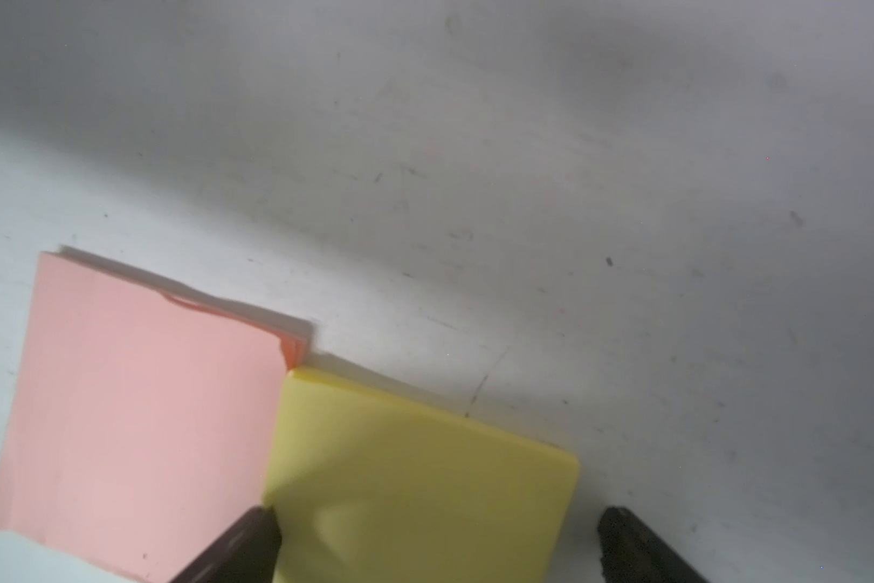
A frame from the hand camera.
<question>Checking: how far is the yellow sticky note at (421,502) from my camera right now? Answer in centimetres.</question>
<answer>8.3 centimetres</answer>
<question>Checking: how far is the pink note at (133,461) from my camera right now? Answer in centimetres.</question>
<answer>8.9 centimetres</answer>
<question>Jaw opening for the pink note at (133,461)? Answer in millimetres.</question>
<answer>65 millimetres</answer>
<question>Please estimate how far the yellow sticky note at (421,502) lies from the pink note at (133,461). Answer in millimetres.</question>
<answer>72 millimetres</answer>
